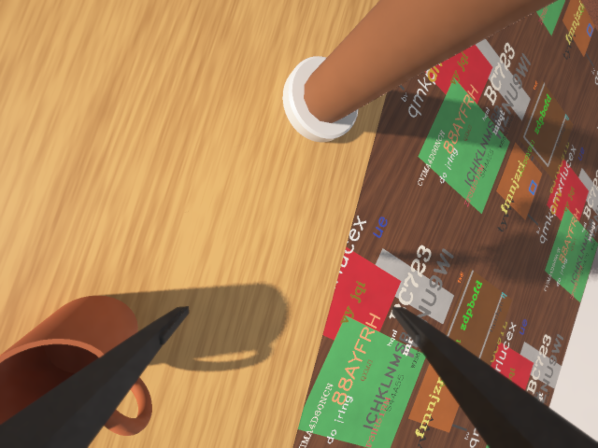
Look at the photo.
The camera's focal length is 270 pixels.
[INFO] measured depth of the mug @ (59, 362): 0.23 m.
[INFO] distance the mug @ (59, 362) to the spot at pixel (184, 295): 0.11 m.
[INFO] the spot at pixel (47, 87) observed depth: 0.22 m.
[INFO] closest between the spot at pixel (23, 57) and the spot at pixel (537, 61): The spot at pixel (23, 57).
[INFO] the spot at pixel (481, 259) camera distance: 0.46 m.
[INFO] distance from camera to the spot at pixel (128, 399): 0.25 m.
